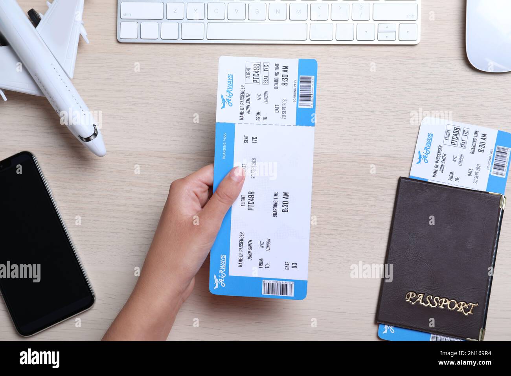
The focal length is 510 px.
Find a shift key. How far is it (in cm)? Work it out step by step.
Location: (395, 12)
Opposite edges: (372, 12), (417, 11)
Size in the image = √((417 − 372)² + (12 − 11)²) = 45 px
Actual size ≈ 4.1 cm
Distance = focal length × actual size ÷ size in the image = 510 × 4.1 ÷ 45 = 46.5 cm
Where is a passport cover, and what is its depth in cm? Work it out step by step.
Location: (440, 258)
Opposite edges: (431, 332), (451, 187)
Size in the image = √((451 − 431)² + (332 − 187)²) = 146 px
Actual size ≈ 13.7 cm
Distance = focal length × actual size ÷ size in the image = 510 × 13.7 ÷ 146 = 47.9 cm
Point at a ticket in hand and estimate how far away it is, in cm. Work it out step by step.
Location: (271, 177)
Opposite edges: (260, 295), (269, 58)
Size in the image = √((269 − 260)² + (295 − 58)²) = 237 px
Actual size ≈ 20.7 cm
Distance = focal length × actual size ÷ size in the image = 510 × 20.7 ÷ 237 = 44.5 cm
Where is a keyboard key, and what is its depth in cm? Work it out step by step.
Location: (256, 31)
Opposite edges: (207, 31), (306, 31)
Size in the image = 306 − 207 = 99 px
Actual size ≈ 9.3 cm
Distance = focal length × actual size ÷ size in the image = 510 × 9.3 ÷ 99 = 47.9 cm
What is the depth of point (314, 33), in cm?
47.8
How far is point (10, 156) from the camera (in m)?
0.493
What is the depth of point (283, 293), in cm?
44.7
